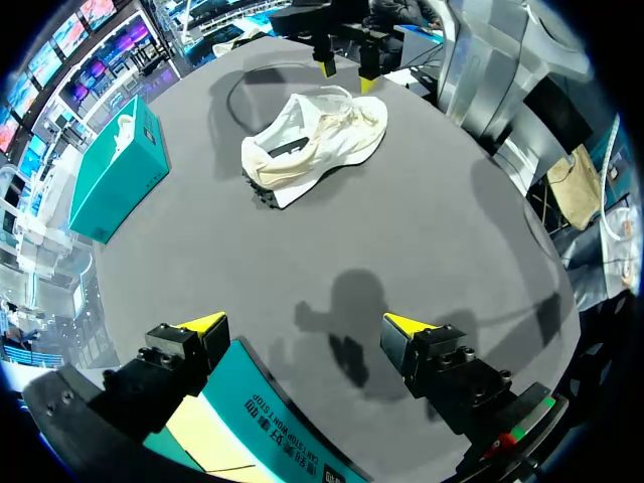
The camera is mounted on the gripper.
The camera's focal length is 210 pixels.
The shoe at <313, 141> and point <321, 198> are 9.8 cm apart.
In the depth comparison of the shoe at <313, 141> and point <438, 154>, the closer one is the shoe at <313, 141>.
Point <333, 235> and point <248, 105> differ in depth, and the closer of them is point <333, 235>.
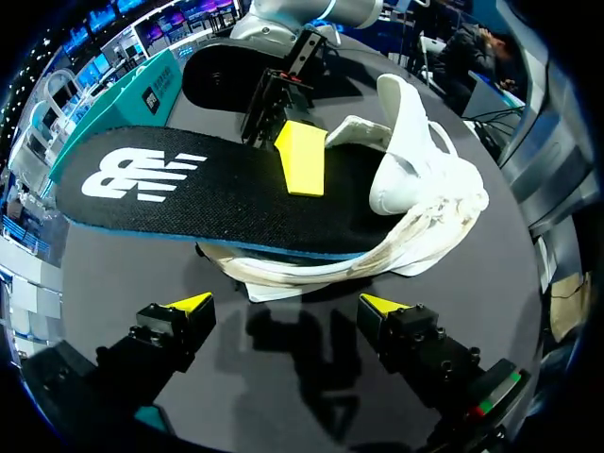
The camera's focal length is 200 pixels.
Point <260, 228> and point <353, 60> are 53.2 cm apart.
In the depth comparison of point <436, 287> and the insole at <209, 193>, the closer one is the insole at <209, 193>.
Point <171, 183> and point <206, 117> differ in depth, and the closer of them is point <171, 183>.
